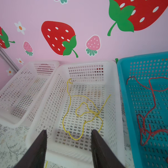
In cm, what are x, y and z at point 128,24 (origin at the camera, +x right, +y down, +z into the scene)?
(15.4, -20.1, 36.4)

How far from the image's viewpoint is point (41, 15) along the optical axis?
39.0cm

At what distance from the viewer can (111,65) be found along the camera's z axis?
1.296ft

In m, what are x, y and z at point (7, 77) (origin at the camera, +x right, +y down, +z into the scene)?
(-0.606, -0.048, 0.654)

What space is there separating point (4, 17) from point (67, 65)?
409 mm

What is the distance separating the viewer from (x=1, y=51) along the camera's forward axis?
23.07 inches

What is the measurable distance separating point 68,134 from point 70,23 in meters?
0.420

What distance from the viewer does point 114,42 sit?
418 millimetres

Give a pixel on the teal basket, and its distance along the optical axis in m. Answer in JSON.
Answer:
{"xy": [161, 55], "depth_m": 0.371}

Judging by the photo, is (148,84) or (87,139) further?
(148,84)

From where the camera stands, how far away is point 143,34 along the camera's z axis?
378 millimetres

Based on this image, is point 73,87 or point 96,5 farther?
point 73,87

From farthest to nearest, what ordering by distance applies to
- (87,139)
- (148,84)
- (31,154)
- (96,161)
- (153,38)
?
1. (148,84)
2. (153,38)
3. (87,139)
4. (96,161)
5. (31,154)

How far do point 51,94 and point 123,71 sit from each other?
1.007 ft

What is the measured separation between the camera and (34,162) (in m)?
0.059

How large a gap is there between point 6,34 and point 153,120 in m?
0.800

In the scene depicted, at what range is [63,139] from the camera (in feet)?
1.116

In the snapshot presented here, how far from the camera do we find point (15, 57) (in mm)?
617
